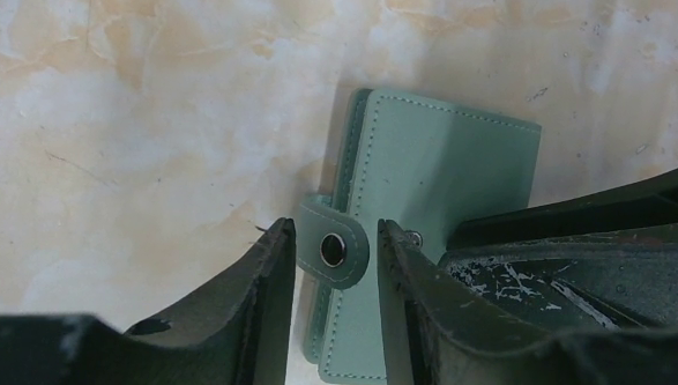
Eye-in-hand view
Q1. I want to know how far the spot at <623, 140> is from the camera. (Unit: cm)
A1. 22.3

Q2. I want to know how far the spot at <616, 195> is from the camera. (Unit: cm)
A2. 16.0

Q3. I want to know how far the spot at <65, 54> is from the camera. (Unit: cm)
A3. 15.3

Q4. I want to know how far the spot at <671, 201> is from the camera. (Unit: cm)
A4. 14.9

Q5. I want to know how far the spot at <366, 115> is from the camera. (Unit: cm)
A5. 16.7

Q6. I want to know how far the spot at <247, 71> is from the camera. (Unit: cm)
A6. 17.0

